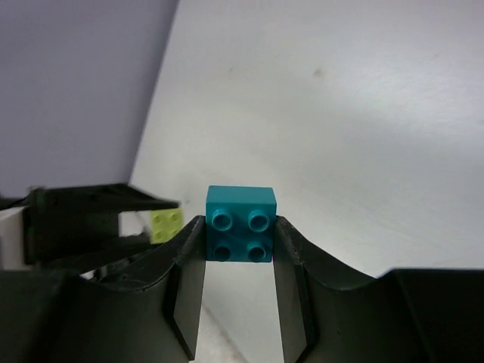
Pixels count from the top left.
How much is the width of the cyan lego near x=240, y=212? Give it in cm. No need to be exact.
3 centimeters
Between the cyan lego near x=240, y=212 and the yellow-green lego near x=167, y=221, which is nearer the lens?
The cyan lego
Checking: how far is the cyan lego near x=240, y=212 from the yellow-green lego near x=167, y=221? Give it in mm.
179 millimeters
